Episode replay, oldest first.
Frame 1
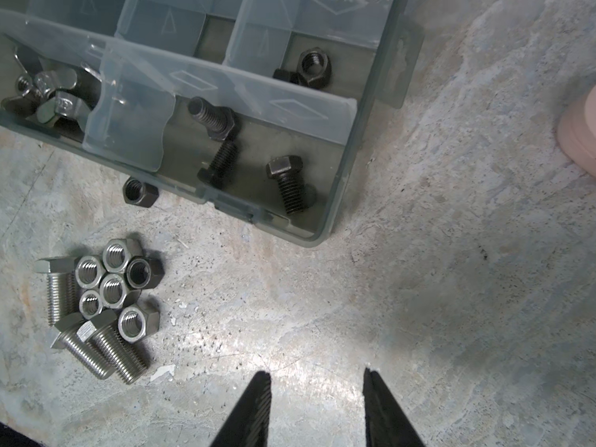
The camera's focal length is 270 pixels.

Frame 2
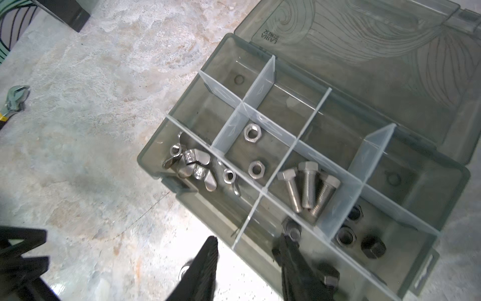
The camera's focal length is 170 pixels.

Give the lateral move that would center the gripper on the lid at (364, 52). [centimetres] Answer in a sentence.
The horizontal offset in the image from the tool tip to the lid at (364, 52) is 17.0 cm to the right.
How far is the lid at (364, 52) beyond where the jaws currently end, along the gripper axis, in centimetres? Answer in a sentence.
Counting only the direction the gripper points, the lid at (364, 52) is ahead of the jaw tips by 20.9 cm.
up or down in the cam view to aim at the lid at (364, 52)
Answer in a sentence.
In my own camera frame, to point at the lid at (364, 52) I have to go up.
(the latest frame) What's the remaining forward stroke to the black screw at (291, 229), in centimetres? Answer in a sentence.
Along the tool axis, the black screw at (291, 229) sits beyond the tool tip by 7.4 cm.
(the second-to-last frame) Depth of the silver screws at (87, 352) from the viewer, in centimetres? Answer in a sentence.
The camera depth at the silver screws at (87, 352) is 18.9 cm.
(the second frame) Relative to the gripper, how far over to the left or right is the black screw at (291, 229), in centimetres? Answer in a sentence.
Measured left/right from the fingertips, the black screw at (291, 229) sits 5.4 cm to the right.
